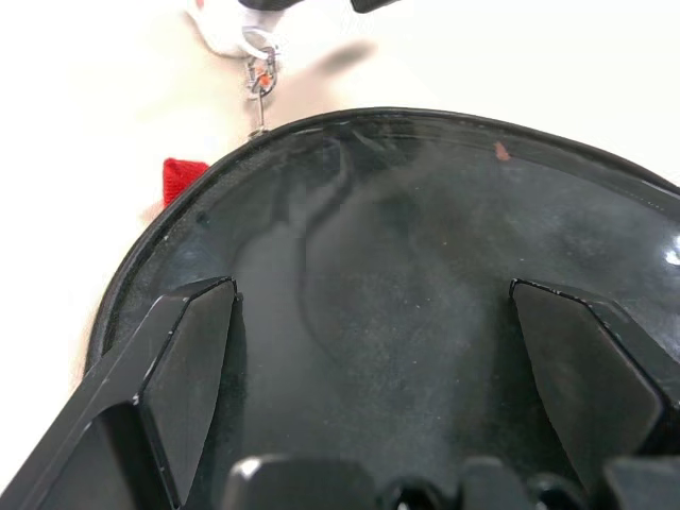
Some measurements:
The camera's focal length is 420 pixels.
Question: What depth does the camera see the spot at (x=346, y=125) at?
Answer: 14.3 centimeters

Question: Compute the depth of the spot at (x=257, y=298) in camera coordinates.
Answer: 10.6 centimeters

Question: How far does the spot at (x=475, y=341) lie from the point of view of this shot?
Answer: 9.9 centimeters

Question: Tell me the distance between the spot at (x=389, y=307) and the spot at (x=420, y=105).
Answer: 10.0 centimeters

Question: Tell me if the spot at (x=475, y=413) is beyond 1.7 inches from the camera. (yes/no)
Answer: yes

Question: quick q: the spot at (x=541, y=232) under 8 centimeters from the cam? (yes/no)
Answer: no

